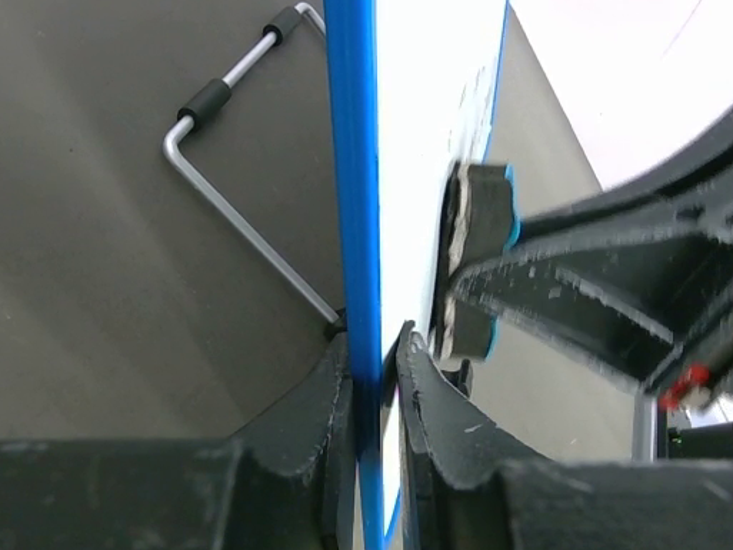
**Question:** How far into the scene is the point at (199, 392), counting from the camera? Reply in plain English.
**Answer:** Somewhere near 0.181 m.

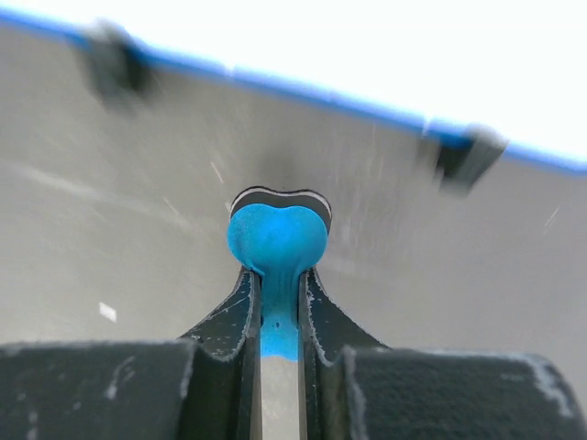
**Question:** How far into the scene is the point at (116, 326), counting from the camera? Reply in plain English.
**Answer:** Somewhere near 0.203 m.

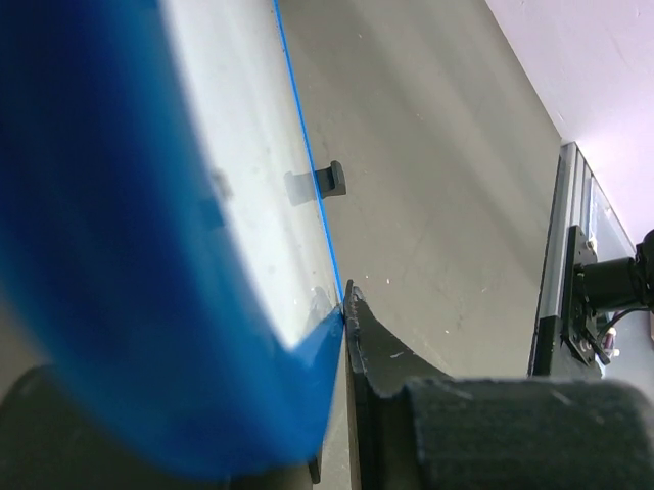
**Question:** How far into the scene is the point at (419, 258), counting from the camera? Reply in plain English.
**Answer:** Somewhere near 0.309 m.

